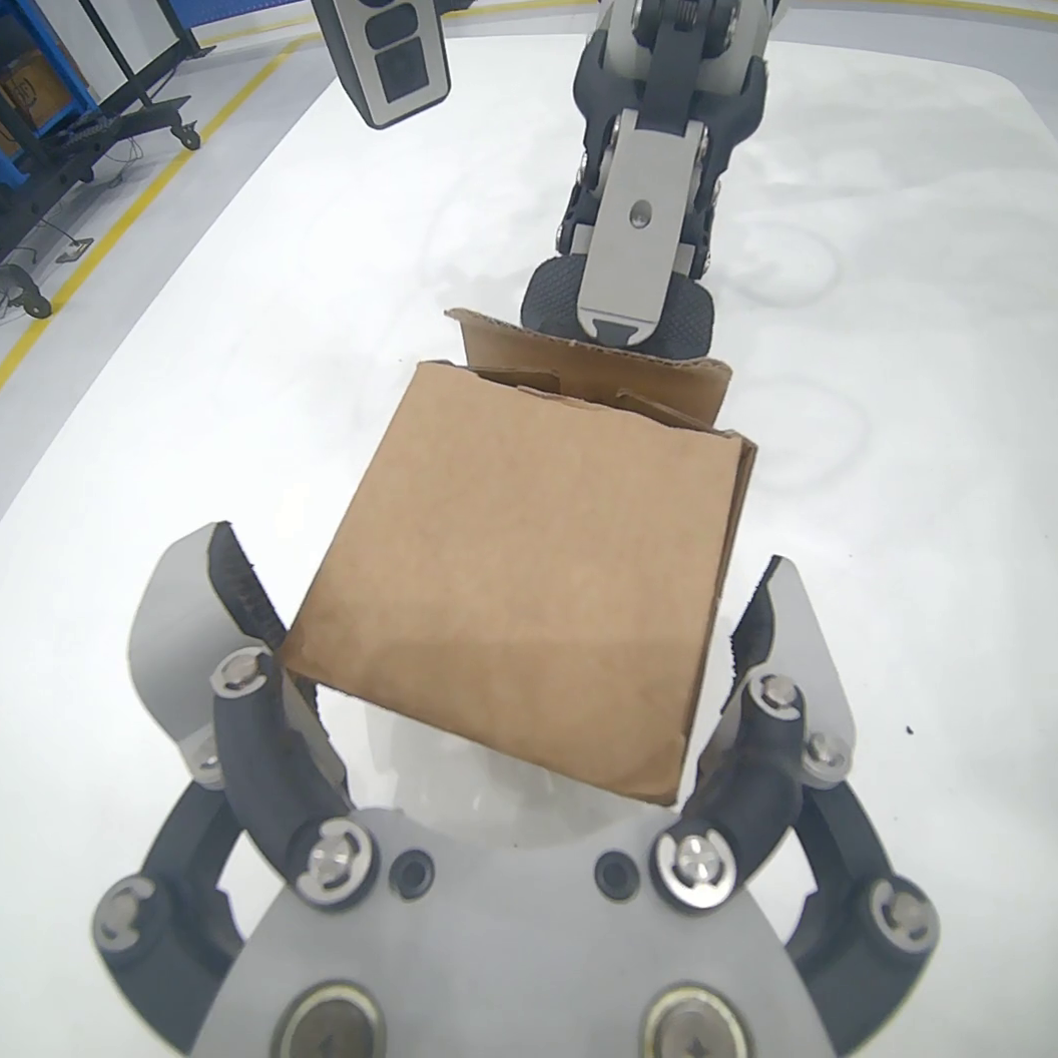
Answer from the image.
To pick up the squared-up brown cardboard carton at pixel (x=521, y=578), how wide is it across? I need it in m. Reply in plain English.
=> Probably around 0.082 m.
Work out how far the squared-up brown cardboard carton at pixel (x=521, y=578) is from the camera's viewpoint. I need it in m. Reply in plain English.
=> Somewhere near 0.098 m.
